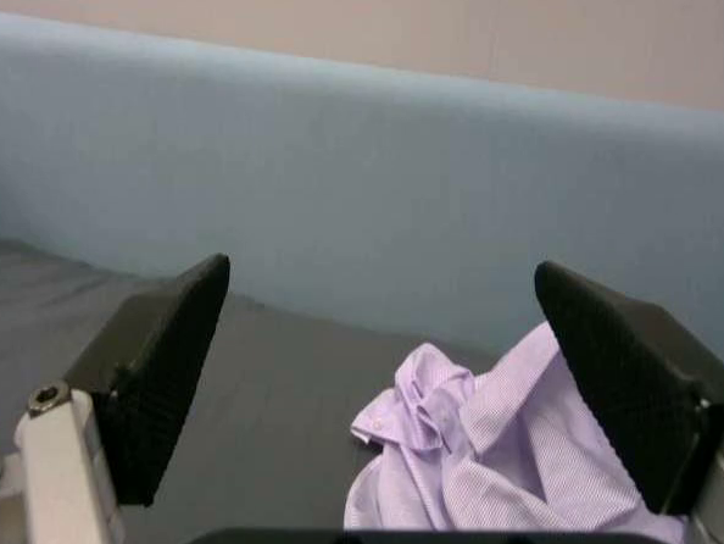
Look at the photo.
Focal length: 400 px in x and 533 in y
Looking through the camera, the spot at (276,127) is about 75 cm away.
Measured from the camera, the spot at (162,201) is 82 cm away.
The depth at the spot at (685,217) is 69 cm.
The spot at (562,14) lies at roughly 64 cm from the camera.
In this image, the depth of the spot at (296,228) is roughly 80 cm.
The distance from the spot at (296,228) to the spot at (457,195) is 32 cm.
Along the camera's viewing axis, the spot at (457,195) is 73 cm out.
